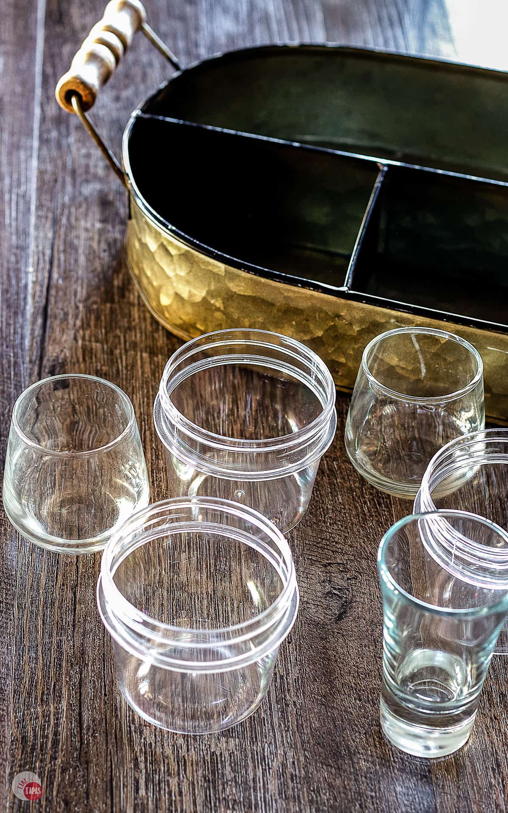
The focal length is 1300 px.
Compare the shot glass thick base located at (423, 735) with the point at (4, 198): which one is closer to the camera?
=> the shot glass thick base located at (423, 735)
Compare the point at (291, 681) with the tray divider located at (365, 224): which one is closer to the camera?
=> the point at (291, 681)
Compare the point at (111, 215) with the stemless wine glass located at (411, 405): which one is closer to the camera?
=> the stemless wine glass located at (411, 405)
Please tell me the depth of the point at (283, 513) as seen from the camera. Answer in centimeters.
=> 58.9cm
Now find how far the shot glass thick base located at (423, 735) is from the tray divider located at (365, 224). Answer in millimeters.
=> 257mm
